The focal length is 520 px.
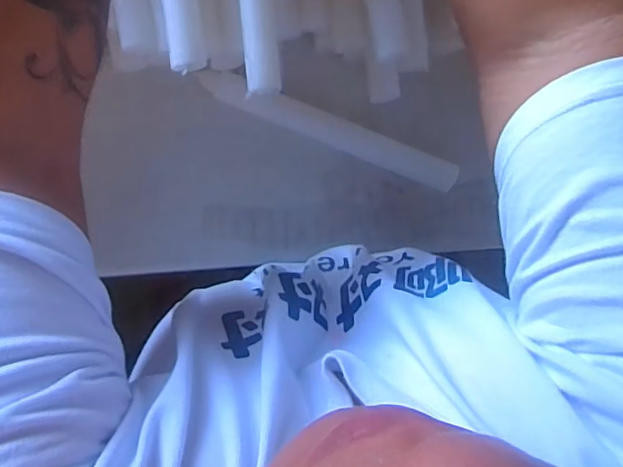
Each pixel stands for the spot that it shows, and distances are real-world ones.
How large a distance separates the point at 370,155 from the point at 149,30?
184 millimetres

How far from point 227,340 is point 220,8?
0.217 meters

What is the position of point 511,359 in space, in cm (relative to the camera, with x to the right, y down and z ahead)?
(8.5, 5.4, 22.8)

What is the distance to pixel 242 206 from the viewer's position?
406mm

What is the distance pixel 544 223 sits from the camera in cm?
23.0

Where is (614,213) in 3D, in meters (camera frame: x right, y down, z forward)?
(0.119, -0.008, 0.213)

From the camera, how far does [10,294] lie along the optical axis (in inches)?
7.64

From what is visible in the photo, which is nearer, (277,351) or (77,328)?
(77,328)

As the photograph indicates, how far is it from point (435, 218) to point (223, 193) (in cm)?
16.5

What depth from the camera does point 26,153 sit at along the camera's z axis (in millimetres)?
221

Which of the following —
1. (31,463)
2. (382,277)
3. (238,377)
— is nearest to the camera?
(31,463)

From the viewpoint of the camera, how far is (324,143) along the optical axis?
0.409 metres

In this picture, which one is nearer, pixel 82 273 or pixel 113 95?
pixel 82 273

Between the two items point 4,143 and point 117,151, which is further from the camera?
point 117,151

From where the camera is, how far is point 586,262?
0.216 m

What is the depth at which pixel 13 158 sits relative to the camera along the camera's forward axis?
0.217 meters

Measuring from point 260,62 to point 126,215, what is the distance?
0.149 metres

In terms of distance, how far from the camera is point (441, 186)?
40.6 cm

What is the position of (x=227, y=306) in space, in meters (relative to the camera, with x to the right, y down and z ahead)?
(-0.052, 0.046, 0.325)

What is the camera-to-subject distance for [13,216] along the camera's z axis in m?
0.206

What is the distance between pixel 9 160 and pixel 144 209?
17.1 cm

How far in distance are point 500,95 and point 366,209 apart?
162 mm

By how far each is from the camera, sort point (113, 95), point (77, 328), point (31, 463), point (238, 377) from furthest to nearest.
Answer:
point (113, 95) > point (238, 377) > point (77, 328) > point (31, 463)
